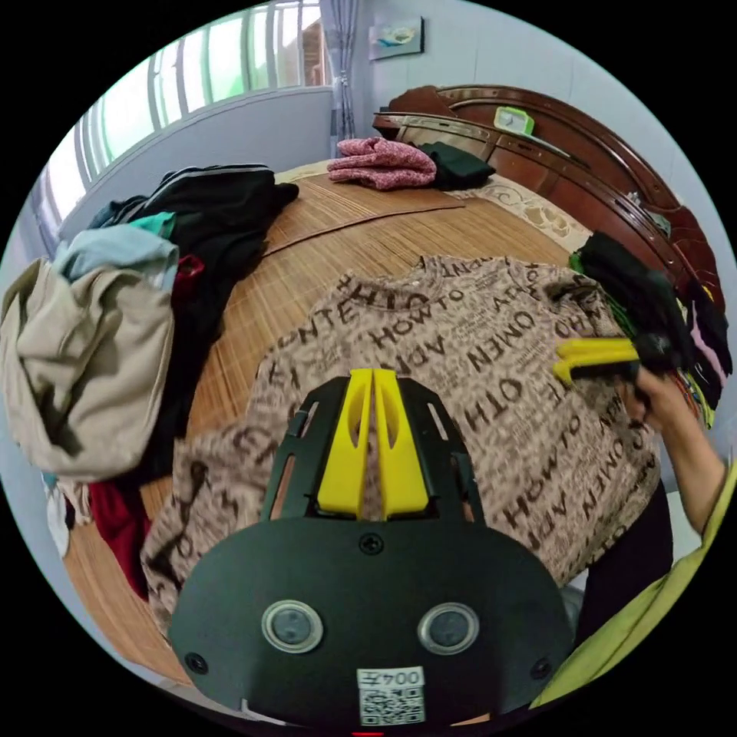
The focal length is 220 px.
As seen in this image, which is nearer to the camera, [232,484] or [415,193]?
[232,484]

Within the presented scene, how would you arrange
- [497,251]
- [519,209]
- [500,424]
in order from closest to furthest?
[500,424] → [497,251] → [519,209]

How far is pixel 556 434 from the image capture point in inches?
10.52

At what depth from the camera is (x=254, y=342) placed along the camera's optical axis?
0.350 m

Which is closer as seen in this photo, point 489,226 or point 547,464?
point 547,464

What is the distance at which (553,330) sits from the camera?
0.359m

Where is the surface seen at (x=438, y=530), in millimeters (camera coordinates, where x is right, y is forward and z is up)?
(18, 49, -42)

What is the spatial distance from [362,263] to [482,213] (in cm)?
61.9

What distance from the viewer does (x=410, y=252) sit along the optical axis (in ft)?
1.539

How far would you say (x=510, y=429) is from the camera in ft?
0.908

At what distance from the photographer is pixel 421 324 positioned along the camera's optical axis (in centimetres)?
35.8

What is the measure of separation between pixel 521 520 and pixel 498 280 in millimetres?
462

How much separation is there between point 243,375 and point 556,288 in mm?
684

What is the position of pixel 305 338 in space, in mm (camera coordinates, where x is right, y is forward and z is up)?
(-105, 329, 59)

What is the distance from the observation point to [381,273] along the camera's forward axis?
0.429m

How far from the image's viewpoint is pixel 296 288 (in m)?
0.409

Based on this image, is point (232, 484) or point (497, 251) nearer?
point (232, 484)

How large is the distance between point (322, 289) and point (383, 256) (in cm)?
17.2

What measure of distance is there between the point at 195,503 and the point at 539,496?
1.624ft

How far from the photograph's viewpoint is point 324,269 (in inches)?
17.16

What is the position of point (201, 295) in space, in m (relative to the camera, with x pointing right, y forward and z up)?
(-0.341, 0.333, 0.161)

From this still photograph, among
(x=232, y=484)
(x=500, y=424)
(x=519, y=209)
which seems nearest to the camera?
(x=232, y=484)

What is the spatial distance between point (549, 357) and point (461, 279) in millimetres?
242
